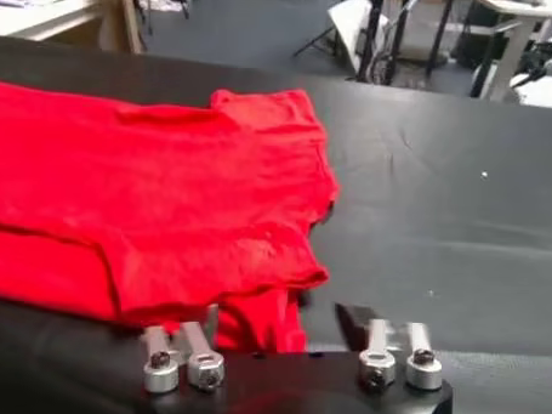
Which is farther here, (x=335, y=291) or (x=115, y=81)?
(x=115, y=81)

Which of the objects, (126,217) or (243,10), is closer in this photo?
(126,217)

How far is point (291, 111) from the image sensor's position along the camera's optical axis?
563mm

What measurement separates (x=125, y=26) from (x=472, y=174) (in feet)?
3.576

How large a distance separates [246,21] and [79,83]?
156.85 inches

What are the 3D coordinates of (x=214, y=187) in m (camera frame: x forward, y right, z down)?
(0.406, -0.063, -0.019)

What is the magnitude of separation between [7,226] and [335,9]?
3148 mm

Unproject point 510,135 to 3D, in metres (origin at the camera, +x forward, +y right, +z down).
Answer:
(0.569, 0.325, -0.099)

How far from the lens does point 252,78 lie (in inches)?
26.17

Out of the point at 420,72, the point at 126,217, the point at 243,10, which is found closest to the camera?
the point at 126,217

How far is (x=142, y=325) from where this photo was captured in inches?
10.70

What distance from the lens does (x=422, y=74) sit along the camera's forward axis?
3185mm

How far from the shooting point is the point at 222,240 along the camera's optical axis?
12.89 inches

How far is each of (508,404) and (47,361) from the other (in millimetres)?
299

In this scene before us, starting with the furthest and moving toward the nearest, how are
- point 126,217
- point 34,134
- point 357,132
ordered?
point 357,132 → point 34,134 → point 126,217

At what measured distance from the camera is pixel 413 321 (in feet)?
0.988

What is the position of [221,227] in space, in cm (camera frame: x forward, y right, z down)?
(35.1, -4.8, 1.8)

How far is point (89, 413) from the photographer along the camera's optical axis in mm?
233

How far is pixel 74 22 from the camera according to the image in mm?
1073

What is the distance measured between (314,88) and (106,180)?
1.246 ft

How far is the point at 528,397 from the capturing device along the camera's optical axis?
25.8 cm

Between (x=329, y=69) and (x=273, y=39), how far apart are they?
855 mm

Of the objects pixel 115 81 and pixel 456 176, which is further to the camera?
pixel 115 81
